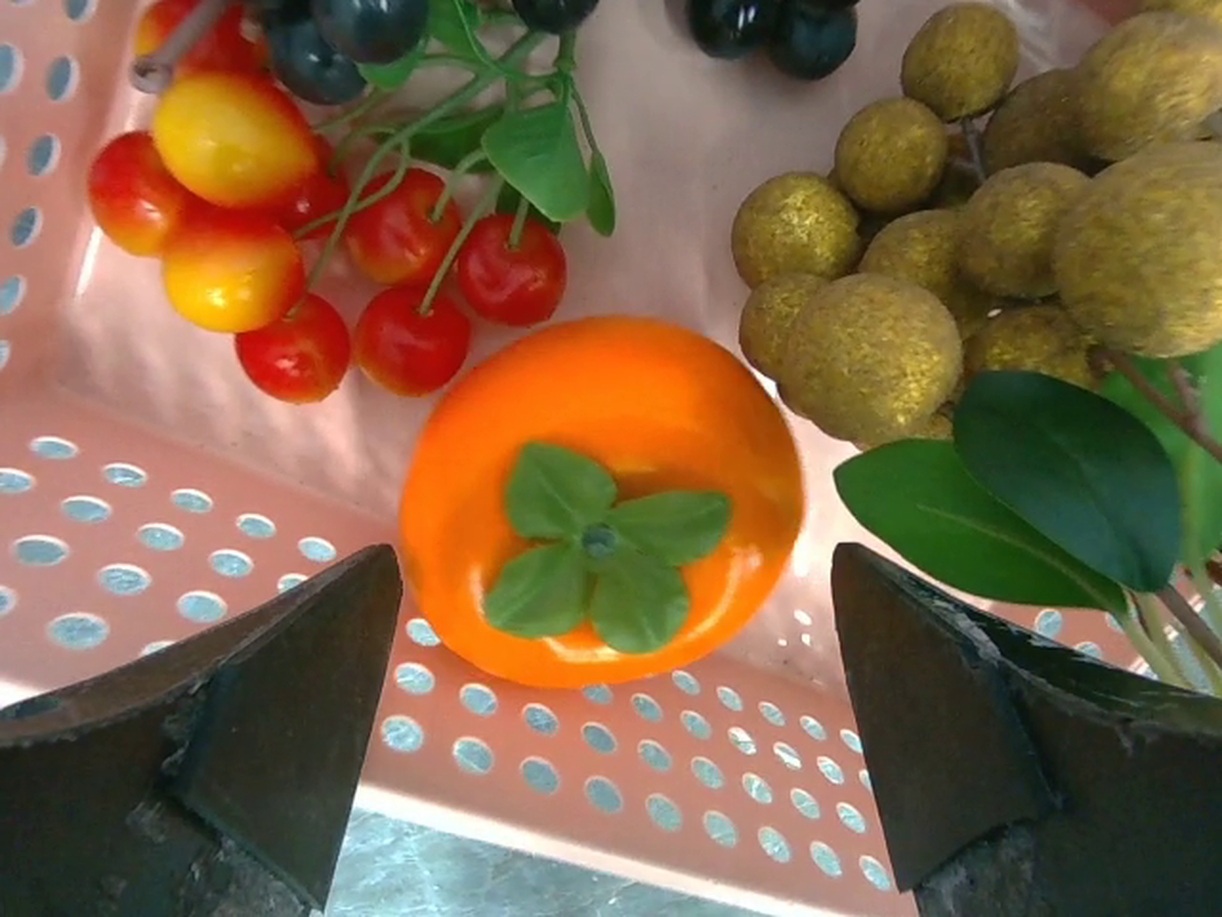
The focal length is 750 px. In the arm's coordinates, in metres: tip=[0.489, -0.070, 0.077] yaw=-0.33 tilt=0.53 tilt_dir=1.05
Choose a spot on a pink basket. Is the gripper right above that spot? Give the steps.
Pink basket: at (167, 495)
Where the gripper would land: (610, 553)
Gap right in the image ~ -0.096 m
Gap up in the image ~ 0.005 m
Image right, in the arm's axes = (cos(yaw), sin(yaw)) = (cos(-0.33), sin(-0.33)) = (0.946, -0.324)
Image up, in the arm's axes = (-sin(yaw), cos(yaw)) = (0.324, 0.946)
Move = gap right * image right + gap up * image up = -0.096 * (0.946, -0.324) + 0.005 * (0.324, 0.946) = (-0.089, 0.036) m
Target = tip + move = (0.489, -0.070) + (-0.089, 0.036) = (0.400, -0.034) m
Distance to move = sqrt((-0.089)**2 + 0.036**2) = 0.096 m
Lined up (within 0.02 m)? 0.096 >= 0.02, so no
